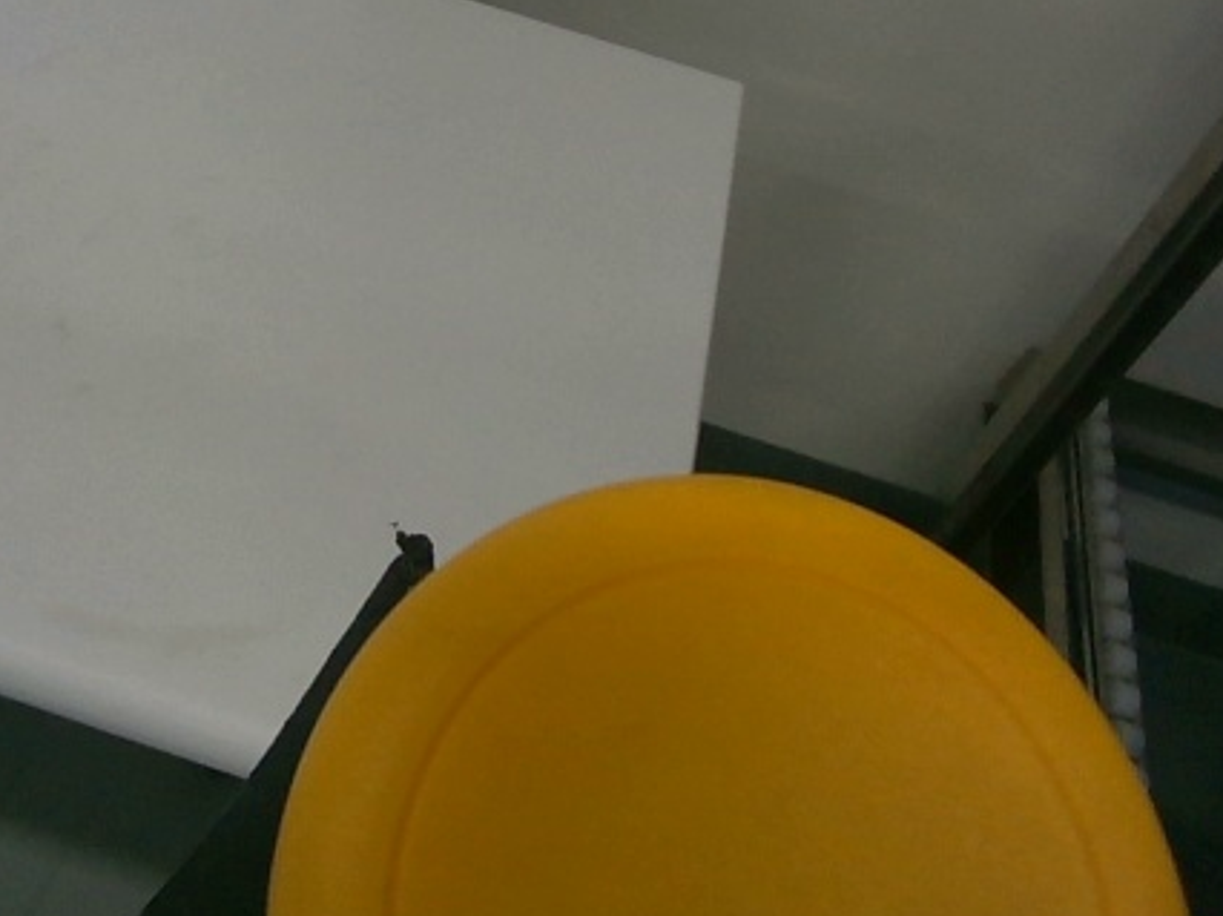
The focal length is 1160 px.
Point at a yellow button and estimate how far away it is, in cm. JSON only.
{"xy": [733, 756], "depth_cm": 7.3}
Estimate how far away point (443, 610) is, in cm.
8.1
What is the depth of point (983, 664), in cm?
7.5
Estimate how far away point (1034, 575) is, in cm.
100.6
